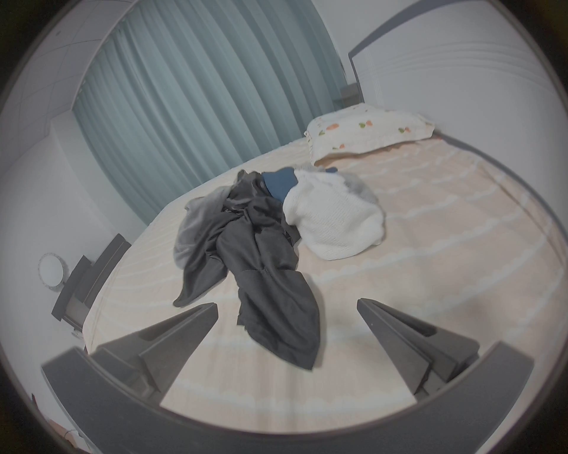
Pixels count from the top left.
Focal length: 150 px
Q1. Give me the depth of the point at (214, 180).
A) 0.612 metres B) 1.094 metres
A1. B

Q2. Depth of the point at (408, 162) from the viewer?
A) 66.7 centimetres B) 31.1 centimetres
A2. B

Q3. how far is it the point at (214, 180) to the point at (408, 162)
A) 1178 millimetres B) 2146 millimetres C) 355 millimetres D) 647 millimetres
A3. A

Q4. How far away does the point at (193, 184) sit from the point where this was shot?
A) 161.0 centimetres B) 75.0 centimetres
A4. A

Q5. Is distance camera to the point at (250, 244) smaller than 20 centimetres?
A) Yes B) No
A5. B

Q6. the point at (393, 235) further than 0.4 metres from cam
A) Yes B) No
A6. B

